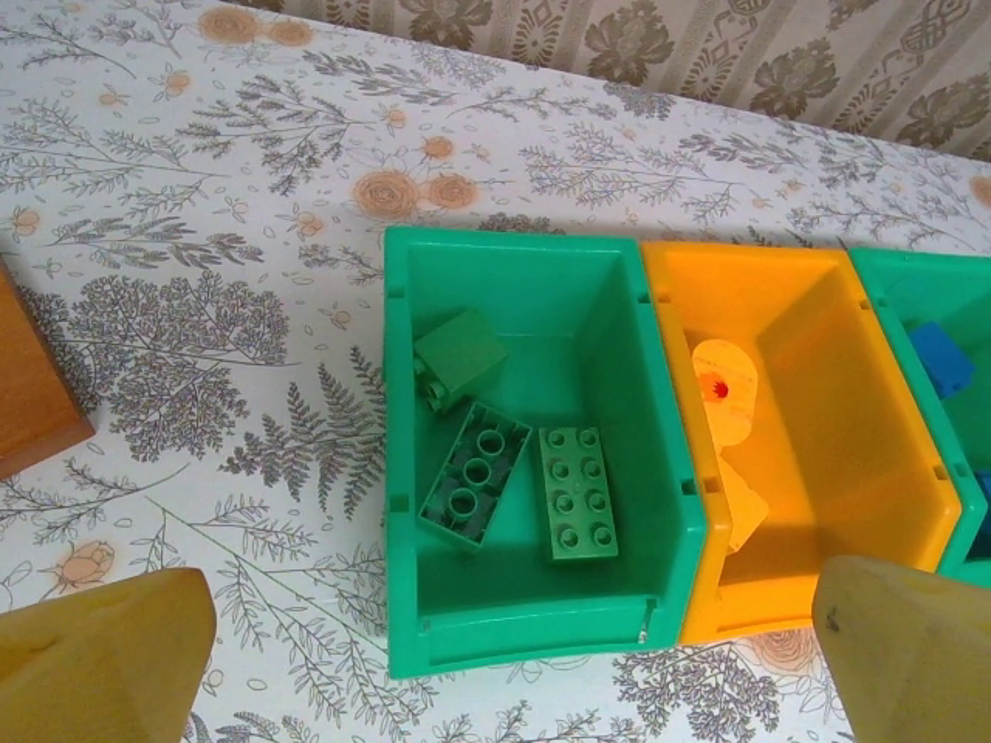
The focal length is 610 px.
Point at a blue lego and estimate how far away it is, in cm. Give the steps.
Location: (948, 364)
Opposite edges: (927, 322), (960, 390)
Size in the image = sqrt((960 - 927)^2 + (390 - 322)^2) = 76 px
True size ≈ 4.4 cm
Depth = focal length * true size / size in the image = 610 * 4.4 / 76 = 35.3 cm
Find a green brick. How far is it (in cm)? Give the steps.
Location: (573, 465)
Opposite edges: (569, 427), (585, 558)
Size in the image = sqrt((585 - 569)^2 + (558 - 427)^2) = 132 px
True size ≈ 6.3 cm
Depth = focal length * true size / size in the image = 610 * 6.3 / 132 = 29.1 cm
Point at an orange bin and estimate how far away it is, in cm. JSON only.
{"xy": [841, 463], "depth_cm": 30.9}
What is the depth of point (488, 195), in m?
0.392
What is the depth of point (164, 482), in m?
0.275
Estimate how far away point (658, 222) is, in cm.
41.1
